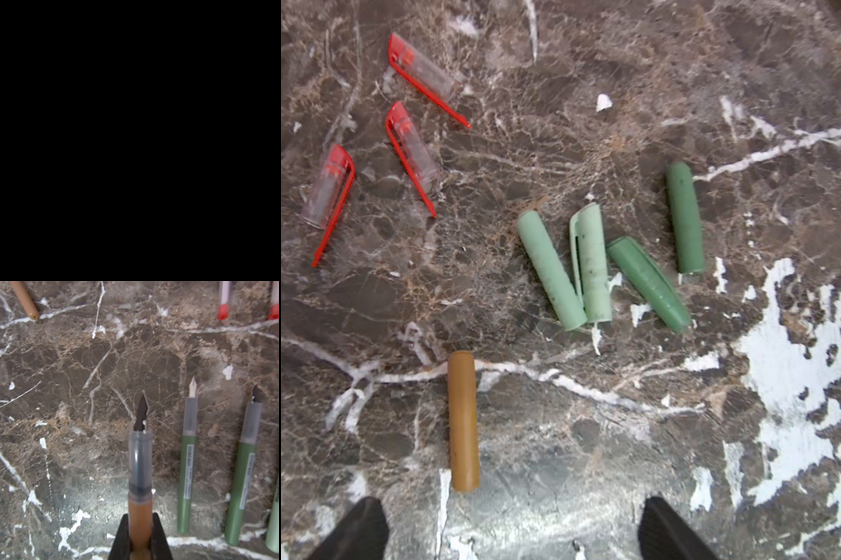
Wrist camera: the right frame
How far do the fingertips need to slide left or right to match up with the tan cap at (463, 421)? Just about 1.9 centimetres to the left.
What forward advance puts the fingertips level with the tan cap at (463, 421)? Estimated 6.7 centimetres.
